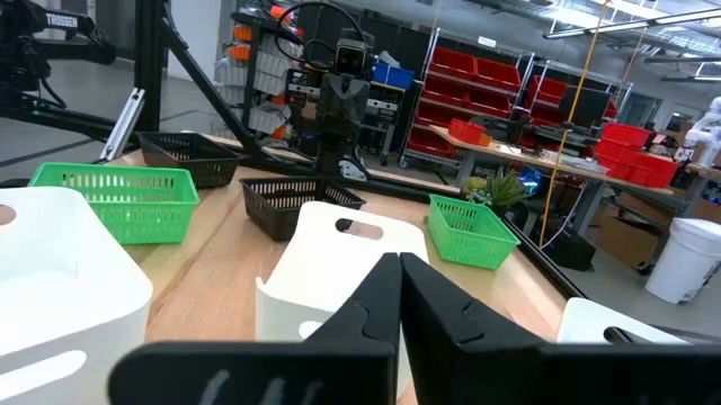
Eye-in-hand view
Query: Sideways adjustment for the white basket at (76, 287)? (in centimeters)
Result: Left 25.9 cm
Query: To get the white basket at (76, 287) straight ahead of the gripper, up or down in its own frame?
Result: Down
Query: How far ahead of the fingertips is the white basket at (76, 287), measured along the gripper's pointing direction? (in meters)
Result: 0.174 m
